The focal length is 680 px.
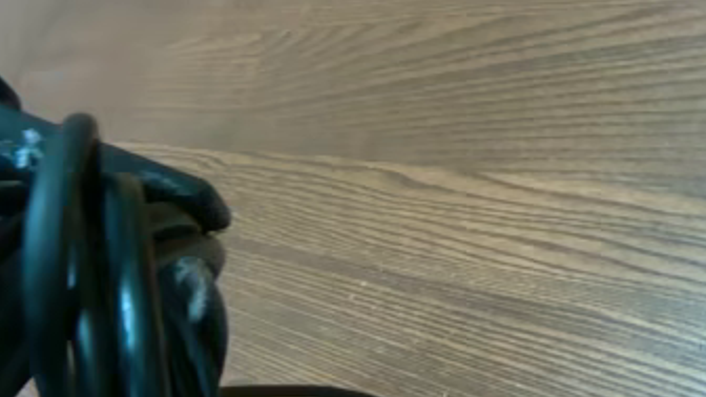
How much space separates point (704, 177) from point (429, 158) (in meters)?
0.177

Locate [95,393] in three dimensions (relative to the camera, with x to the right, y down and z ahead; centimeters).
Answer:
(-3.3, 2.6, 9.3)

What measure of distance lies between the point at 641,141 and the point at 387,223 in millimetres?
166

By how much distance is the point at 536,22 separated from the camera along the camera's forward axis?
44.4cm

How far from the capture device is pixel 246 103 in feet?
1.995

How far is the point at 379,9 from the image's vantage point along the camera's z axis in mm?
558

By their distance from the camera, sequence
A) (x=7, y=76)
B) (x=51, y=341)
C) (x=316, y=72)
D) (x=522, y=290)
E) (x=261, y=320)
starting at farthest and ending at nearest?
(x=7, y=76) → (x=316, y=72) → (x=261, y=320) → (x=522, y=290) → (x=51, y=341)

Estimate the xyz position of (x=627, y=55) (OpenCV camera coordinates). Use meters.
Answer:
(0.161, -0.084, 0.385)

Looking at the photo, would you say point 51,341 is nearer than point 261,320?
Yes

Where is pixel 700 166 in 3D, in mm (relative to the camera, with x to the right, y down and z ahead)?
(176, -17, 324)

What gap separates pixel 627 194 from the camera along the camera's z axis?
343 millimetres

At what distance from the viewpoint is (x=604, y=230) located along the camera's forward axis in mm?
342

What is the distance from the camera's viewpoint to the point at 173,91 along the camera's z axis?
2.301 ft

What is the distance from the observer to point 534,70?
42.5 centimetres

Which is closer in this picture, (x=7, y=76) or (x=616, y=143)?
(x=616, y=143)

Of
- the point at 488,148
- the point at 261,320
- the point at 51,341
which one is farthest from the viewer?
the point at 261,320

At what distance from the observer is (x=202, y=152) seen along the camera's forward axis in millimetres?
614

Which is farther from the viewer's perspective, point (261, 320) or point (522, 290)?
point (261, 320)

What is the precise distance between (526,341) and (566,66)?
176mm

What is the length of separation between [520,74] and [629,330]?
0.190 m

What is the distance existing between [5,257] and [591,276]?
0.940 feet

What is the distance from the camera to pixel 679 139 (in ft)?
1.111

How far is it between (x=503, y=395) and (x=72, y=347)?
27.5 centimetres
